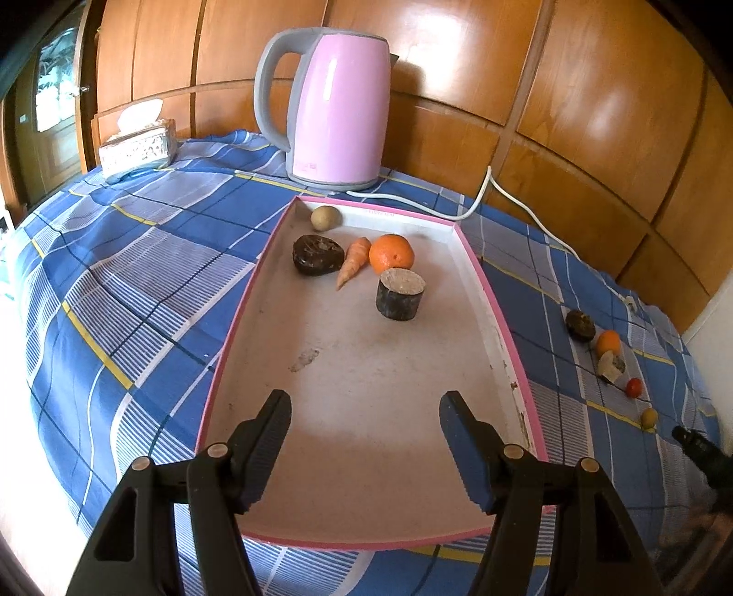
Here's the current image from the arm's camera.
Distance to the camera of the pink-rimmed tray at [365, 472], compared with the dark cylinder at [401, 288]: closer.
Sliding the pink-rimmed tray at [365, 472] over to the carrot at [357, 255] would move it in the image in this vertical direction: up.
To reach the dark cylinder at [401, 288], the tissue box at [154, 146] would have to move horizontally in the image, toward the right.
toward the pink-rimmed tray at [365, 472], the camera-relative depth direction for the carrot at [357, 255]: closer
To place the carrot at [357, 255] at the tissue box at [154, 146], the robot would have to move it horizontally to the left in the image.
